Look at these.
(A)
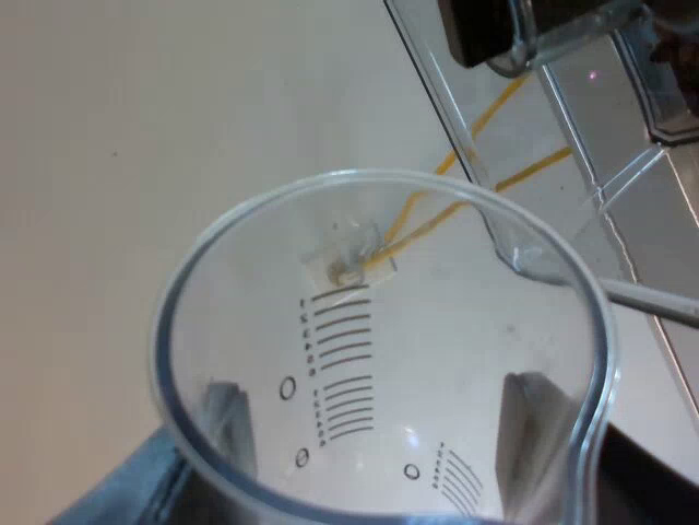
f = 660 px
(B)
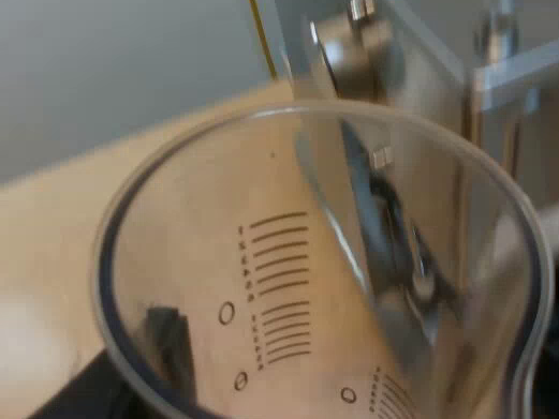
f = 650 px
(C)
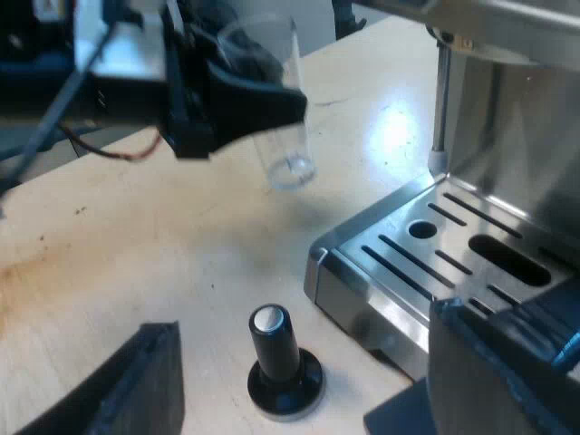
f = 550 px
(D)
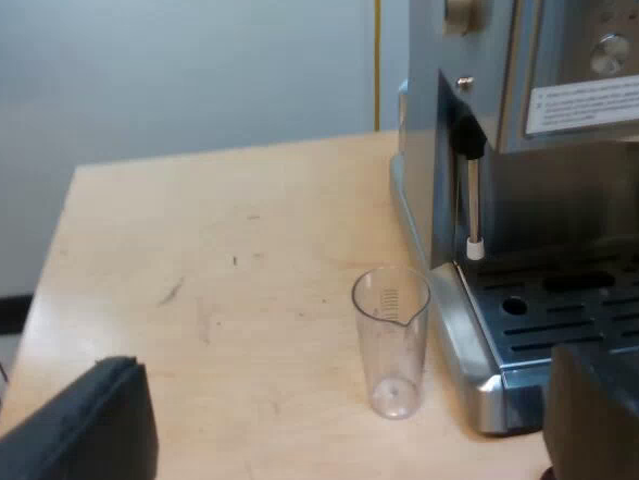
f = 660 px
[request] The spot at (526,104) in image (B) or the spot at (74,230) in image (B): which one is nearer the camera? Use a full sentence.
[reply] Checking the spot at (526,104) in image (B) against the spot at (74,230) in image (B), the one with less depth is the spot at (526,104) in image (B).
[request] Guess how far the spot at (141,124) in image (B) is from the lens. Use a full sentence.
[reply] Relative to the camera, the spot at (141,124) in image (B) sits at a depth of 119.0 centimetres.
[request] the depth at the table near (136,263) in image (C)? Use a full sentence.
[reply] From where the picture was taken, the table near (136,263) in image (C) is about 48.7 centimetres away.
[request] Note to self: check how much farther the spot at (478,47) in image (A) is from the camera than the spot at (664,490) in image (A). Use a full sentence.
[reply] Along the optical axis, the spot at (478,47) in image (A) lies beyond the spot at (664,490) in image (A) by 4.7 centimetres.
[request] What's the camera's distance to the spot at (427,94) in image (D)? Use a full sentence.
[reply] The spot at (427,94) in image (D) sits 48.9 centimetres from the camera.
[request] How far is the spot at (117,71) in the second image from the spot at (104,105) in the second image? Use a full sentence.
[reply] The spot at (117,71) in the second image and the spot at (104,105) in the second image sit about 7.3 centimetres from each other.
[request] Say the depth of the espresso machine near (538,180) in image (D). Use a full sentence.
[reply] Relative to the camera, the espresso machine near (538,180) in image (D) sits at a depth of 48.9 centimetres.
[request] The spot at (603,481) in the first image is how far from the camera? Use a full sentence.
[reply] The range from the camera to the spot at (603,481) in the first image is 8.0 centimetres.
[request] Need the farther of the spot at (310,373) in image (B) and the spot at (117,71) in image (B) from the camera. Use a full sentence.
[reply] Depth comparison of the spot at (310,373) in image (B) and the spot at (117,71) in image (B): the farther is the spot at (117,71) in image (B).
